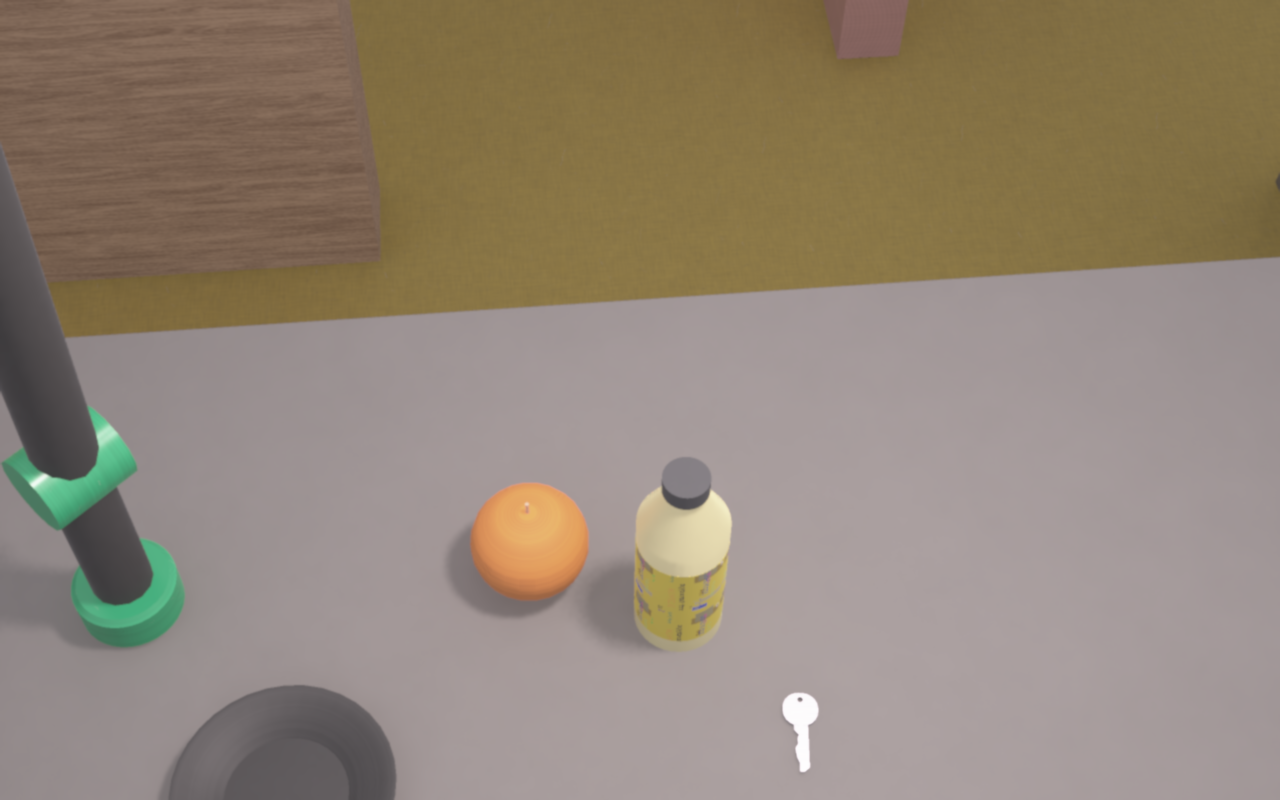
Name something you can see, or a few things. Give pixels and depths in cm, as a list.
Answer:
- bottle [681,558]: 103.0 cm

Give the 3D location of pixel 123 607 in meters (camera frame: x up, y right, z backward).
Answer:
(-0.136, -0.340, -1.100)

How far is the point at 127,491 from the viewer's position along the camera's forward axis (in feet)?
3.921

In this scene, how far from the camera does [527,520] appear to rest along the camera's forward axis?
109.9cm

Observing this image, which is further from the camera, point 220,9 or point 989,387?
point 220,9

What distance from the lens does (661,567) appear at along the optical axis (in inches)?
41.04

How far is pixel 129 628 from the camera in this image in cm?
109.9

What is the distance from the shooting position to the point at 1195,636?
1138 mm

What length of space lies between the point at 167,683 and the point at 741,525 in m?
0.405

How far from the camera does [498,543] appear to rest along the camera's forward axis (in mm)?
1097

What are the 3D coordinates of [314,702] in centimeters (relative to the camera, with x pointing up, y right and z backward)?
(-19.6, -21.1, -108.4)

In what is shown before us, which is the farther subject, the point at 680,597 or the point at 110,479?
the point at 680,597

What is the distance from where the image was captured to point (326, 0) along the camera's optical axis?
2.094 meters

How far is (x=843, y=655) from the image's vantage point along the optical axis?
3.693ft

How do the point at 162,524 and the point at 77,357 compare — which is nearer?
the point at 162,524

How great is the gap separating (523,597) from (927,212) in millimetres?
1606

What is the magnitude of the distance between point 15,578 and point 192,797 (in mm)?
222

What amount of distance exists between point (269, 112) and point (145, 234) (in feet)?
1.010
